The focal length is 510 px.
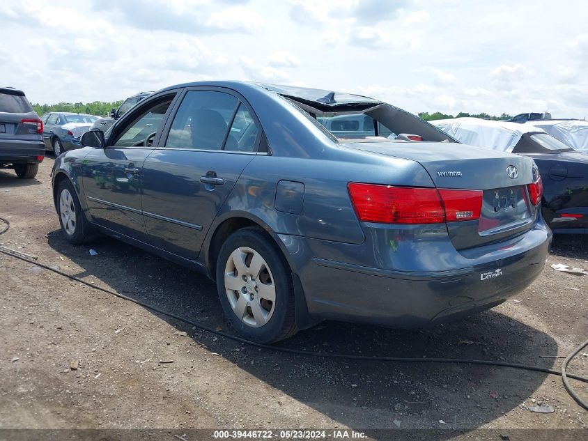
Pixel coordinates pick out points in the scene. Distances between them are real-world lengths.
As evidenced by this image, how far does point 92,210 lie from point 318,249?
308 centimetres

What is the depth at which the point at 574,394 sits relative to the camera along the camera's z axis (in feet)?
9.40

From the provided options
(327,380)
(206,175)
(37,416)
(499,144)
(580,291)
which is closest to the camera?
(37,416)

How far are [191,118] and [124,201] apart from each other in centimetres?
103

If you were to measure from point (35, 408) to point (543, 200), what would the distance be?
5371 millimetres

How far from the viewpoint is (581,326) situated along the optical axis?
3882 mm

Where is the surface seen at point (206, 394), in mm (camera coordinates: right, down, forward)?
(-481, 957, 2810)

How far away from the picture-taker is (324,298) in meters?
2.89

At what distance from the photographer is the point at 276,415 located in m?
2.63

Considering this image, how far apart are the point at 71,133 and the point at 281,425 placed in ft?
48.3

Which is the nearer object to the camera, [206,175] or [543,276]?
[206,175]

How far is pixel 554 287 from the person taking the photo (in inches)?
186

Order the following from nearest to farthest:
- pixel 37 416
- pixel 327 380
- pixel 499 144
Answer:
1. pixel 37 416
2. pixel 327 380
3. pixel 499 144

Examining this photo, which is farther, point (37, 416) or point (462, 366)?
point (462, 366)

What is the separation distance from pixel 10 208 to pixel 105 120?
22.5 ft

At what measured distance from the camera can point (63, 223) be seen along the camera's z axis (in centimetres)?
569

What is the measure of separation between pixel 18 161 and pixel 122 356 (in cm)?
826

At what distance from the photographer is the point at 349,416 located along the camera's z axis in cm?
263

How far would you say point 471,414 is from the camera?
106 inches

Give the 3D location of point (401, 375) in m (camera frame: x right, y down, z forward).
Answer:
(0.65, 0.93, 3.08)

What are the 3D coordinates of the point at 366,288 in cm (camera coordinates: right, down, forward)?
(39, 36, 271)

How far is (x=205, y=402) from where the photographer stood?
8.96 ft
